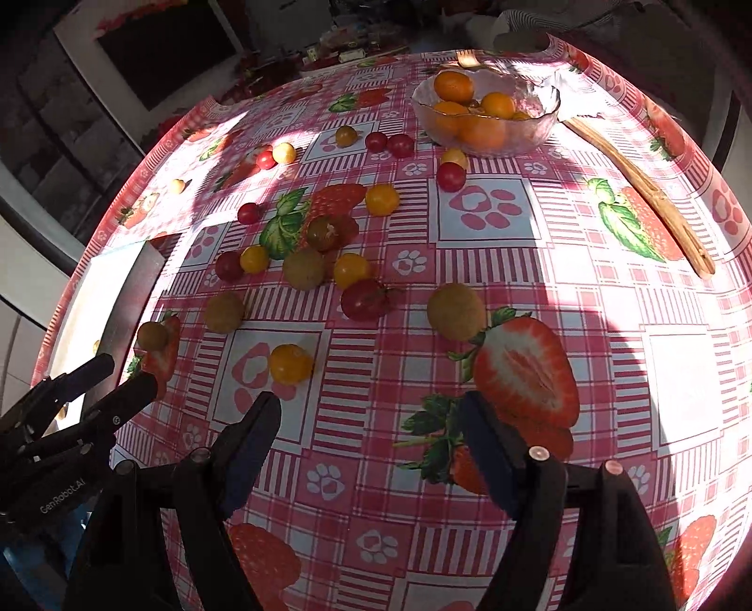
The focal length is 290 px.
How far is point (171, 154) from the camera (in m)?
0.407
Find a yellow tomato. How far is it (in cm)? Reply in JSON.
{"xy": [290, 363], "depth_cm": 13.5}
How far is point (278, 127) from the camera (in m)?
0.320
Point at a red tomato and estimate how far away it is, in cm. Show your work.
Location: (364, 300)
Endpoints: (340, 302), (388, 296)
Size in pixels = sqrt((388 - 340)^2 + (302 - 296)^2) = 48 px
True size: about 2.4 cm
Distance = focal length * true size / size in pixels = 290 * 2.4 / 48 = 14.5 cm
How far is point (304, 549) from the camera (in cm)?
10.6
